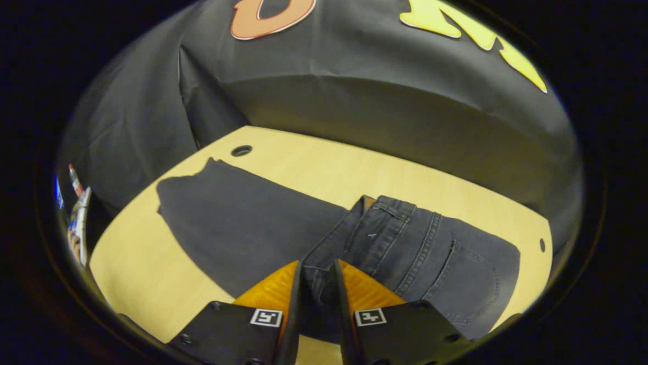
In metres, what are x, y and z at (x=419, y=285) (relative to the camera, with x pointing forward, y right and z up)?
(0.135, 0.102, -0.120)

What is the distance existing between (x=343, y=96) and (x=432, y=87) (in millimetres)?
189

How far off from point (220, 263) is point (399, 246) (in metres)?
0.21

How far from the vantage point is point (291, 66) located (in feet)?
1.05

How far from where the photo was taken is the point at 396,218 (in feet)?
0.66

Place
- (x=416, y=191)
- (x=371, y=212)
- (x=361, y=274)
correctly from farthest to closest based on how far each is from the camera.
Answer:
(x=416, y=191) > (x=371, y=212) > (x=361, y=274)

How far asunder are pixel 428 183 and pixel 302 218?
0.27 metres

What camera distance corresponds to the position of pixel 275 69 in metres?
0.34

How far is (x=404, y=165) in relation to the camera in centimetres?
36.8

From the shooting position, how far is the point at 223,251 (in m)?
0.18

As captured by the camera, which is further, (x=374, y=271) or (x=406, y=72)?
(x=406, y=72)

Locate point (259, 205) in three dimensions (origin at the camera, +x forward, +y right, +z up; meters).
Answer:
(0.246, -0.095, -0.038)

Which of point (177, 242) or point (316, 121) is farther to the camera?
point (316, 121)

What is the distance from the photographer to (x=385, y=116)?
0.33m

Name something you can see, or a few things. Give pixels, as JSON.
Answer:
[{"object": "jeans", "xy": [404, 248]}]

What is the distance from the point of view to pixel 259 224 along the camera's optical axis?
22.0 cm

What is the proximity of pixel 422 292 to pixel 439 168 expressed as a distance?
0.31 meters

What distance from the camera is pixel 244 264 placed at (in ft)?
0.56
